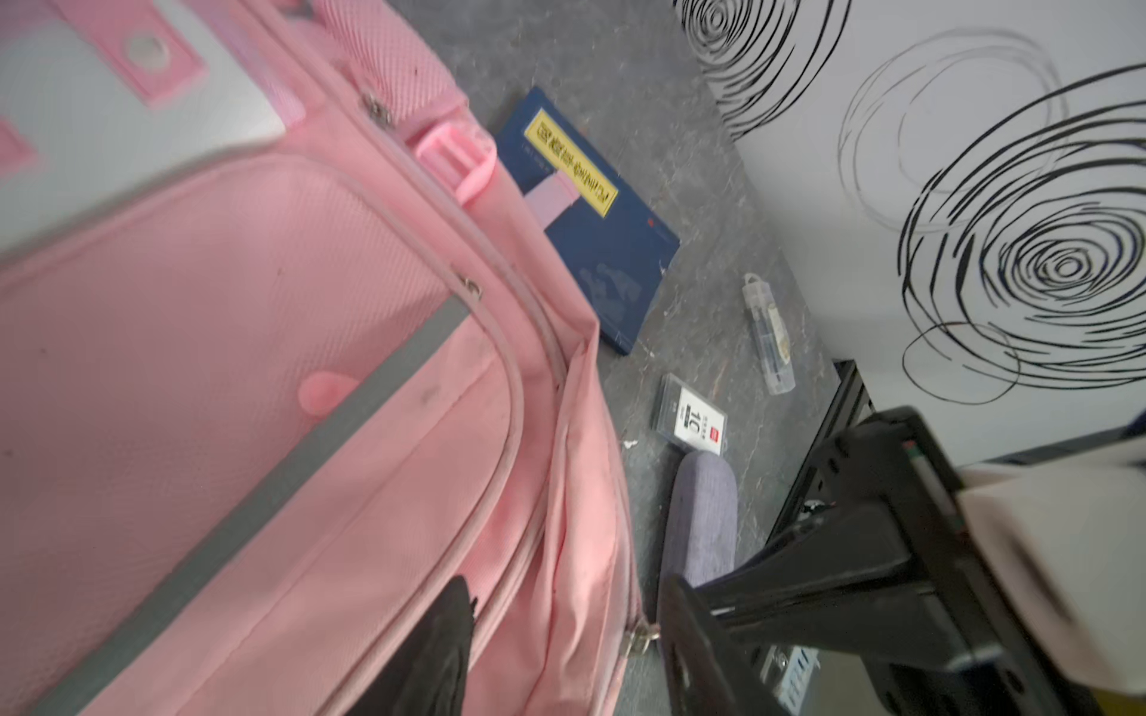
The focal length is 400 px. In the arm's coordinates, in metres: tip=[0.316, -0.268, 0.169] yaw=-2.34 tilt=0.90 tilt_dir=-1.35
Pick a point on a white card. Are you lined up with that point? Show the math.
White card: at (691, 418)
Where the gripper would land if lowered vertically: (476, 558)
Error right in the picture ≈ 0.252 m
Error up in the picture ≈ 0.072 m
Picture right, in the arm's axes = (cos(yaw), sin(yaw)) = (cos(-2.34), sin(-2.34)) = (-0.696, -0.718)
Picture up, in the arm's axes = (-sin(yaw), cos(yaw)) = (0.718, -0.696)
Move = error right × picture right + error up × picture up = 0.252 × (-0.696, -0.718) + 0.072 × (0.718, -0.696) = (-0.124, -0.231) m
New position = tip + move = (0.316, -0.268) + (-0.124, -0.231) = (0.192, -0.499) m
Length of the move = √((-0.124)² + (-0.231)²) = 0.262 m
Lined up (within 0.02 m)? 0.262 ≥ 0.02, so no
